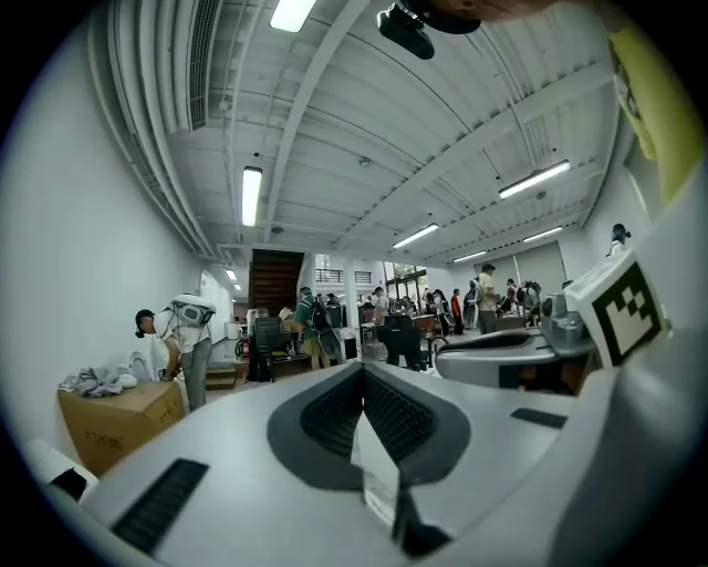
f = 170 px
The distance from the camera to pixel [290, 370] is 3031 mm.
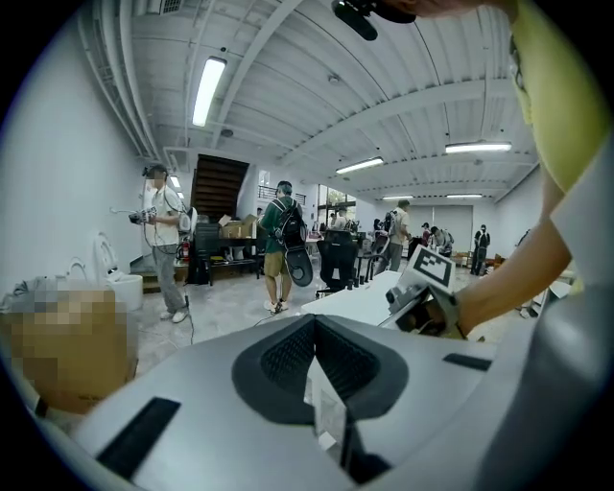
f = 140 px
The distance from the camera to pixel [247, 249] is 3422 mm.
